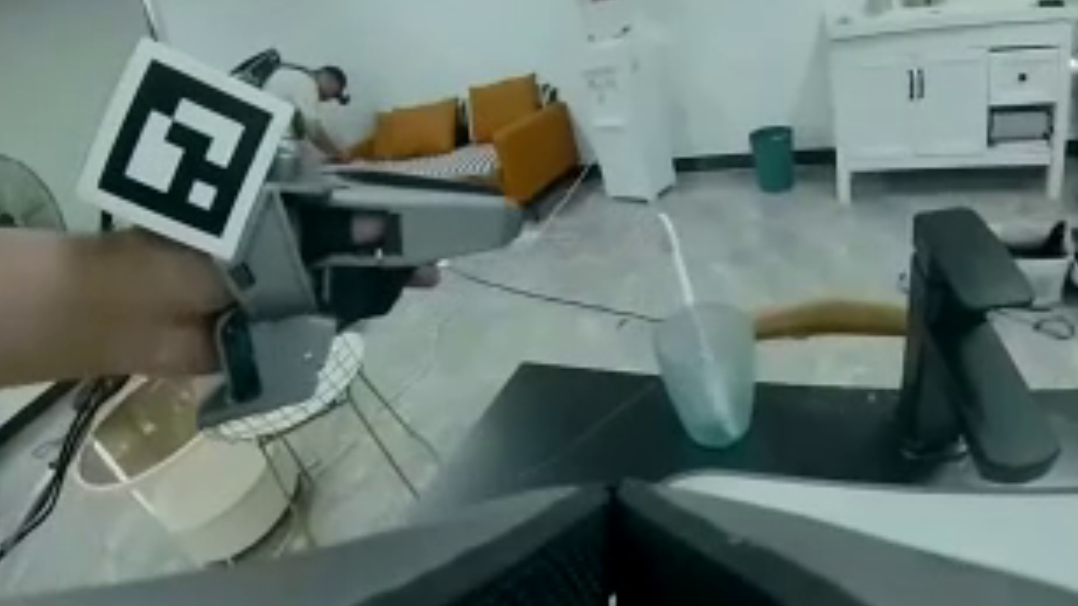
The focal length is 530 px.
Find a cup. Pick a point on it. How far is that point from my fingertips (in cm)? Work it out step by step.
Where the fingertips would meet: pixel (580, 483), depth ≈ 10.7 cm
Cup: pixel (705, 348), depth ≈ 38.3 cm
Forward = object depth - fingertip depth = 38.3 - 10.7 = 27.6 cm
Right of the fingertips ≈ 7.5 cm
Down from the fingertips ≈ 3.1 cm
Total distance = sqrt(forward^2 + right^2 + down^2) = sqrt(27.6^2 + 7.5^2 + 3.1^2) = 28.8 cm
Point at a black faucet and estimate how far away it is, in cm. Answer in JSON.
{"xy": [960, 390], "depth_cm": 24.8}
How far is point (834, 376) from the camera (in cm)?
140.2
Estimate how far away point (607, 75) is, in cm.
253.6
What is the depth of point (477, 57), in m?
3.149
